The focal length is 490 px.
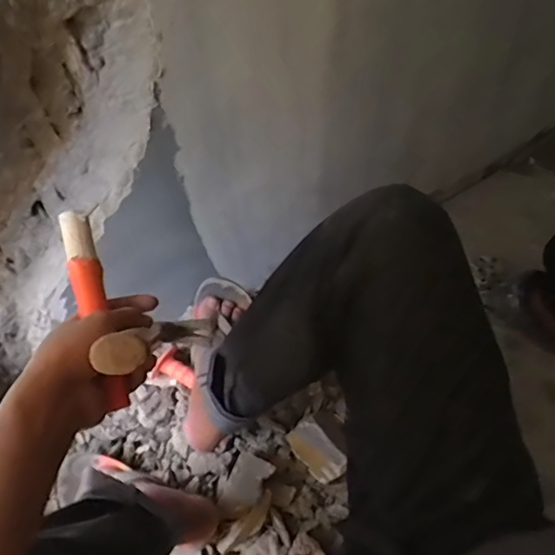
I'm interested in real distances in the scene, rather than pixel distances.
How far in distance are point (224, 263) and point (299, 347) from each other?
435 millimetres

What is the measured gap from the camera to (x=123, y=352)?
30.6 cm

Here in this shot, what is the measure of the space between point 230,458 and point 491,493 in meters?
0.461

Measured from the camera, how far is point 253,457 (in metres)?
0.783

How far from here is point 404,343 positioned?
437 millimetres

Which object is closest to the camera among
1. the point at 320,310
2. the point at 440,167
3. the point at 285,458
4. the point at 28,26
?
the point at 320,310

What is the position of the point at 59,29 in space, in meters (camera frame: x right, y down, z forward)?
(-0.240, -0.274, 0.538)

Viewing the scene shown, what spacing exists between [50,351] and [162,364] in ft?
1.739

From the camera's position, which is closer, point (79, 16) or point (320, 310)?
point (320, 310)

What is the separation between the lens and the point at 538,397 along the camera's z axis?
905mm

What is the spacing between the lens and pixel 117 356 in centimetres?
30.5

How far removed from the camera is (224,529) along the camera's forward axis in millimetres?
746

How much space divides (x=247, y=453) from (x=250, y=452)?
3.3 centimetres

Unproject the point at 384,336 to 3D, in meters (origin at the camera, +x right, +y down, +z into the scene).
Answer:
(0.095, 0.053, 0.437)

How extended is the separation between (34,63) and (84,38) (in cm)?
6.6

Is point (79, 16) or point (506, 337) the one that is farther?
point (506, 337)

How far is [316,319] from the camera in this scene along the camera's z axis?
44.4cm

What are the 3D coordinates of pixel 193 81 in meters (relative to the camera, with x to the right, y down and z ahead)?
(-0.108, -0.252, 0.626)

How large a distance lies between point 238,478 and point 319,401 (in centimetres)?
20.8

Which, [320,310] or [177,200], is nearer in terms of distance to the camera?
[320,310]

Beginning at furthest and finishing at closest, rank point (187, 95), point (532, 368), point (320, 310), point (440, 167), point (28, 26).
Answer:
point (440, 167) → point (532, 368) → point (187, 95) → point (28, 26) → point (320, 310)

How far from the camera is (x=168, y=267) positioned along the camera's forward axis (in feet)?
2.932

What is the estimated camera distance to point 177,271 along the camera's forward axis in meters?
0.900
